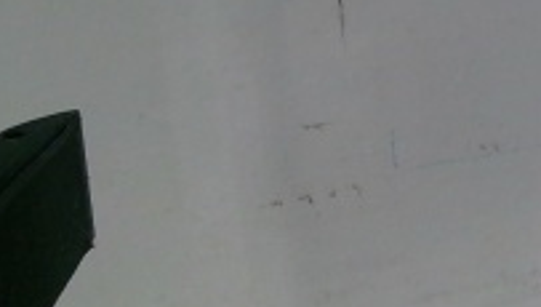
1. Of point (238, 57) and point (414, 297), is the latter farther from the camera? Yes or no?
yes
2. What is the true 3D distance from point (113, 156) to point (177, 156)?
22 millimeters
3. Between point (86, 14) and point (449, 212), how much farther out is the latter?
31 millimeters
